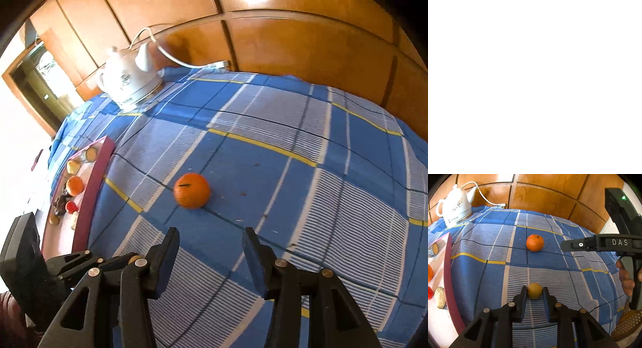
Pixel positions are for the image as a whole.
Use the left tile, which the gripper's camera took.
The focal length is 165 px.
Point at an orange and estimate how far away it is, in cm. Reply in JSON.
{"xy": [192, 191], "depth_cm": 17.0}
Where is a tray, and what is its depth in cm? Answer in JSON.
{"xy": [94, 182], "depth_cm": 24.2}
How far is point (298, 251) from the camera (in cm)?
13.7
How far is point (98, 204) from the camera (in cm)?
21.9
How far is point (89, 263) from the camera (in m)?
0.139
